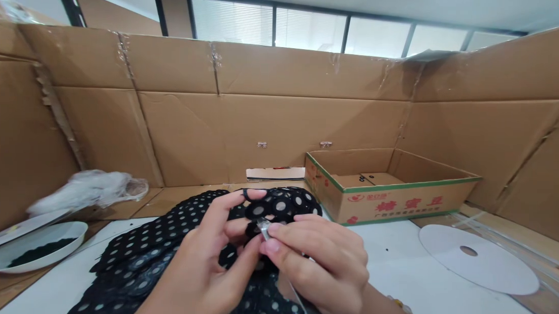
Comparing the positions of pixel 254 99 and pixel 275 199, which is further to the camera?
pixel 254 99

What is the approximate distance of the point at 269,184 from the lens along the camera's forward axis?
637 mm

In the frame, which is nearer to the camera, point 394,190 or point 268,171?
point 394,190

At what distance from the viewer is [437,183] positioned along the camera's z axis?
1.361 feet

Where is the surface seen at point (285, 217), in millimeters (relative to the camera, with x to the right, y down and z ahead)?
(6, 79, 169)

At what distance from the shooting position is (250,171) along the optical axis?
34.77 inches

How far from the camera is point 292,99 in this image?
1.701 feet

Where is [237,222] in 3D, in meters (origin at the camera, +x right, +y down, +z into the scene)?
(-0.037, 0.077, 0.155)

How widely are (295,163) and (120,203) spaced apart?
1.935 ft

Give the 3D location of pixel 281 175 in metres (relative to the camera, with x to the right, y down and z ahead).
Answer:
(0.010, 0.111, 0.762)

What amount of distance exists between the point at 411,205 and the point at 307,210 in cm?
42.9

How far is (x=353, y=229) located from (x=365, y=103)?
1.774 feet

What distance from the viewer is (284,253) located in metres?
0.121

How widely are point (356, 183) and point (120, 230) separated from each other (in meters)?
0.747

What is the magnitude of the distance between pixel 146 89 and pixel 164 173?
0.372m

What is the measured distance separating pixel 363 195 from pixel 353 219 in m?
0.104

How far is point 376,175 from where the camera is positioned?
0.713 meters

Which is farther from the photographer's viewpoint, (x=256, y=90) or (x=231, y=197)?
(x=256, y=90)

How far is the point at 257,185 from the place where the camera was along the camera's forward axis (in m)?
0.644

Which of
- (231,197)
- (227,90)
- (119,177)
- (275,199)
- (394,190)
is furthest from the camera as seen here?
(119,177)

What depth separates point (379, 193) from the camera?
1.326 ft

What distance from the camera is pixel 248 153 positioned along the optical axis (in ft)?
1.996

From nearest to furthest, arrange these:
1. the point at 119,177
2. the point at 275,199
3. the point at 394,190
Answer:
the point at 275,199 < the point at 394,190 < the point at 119,177
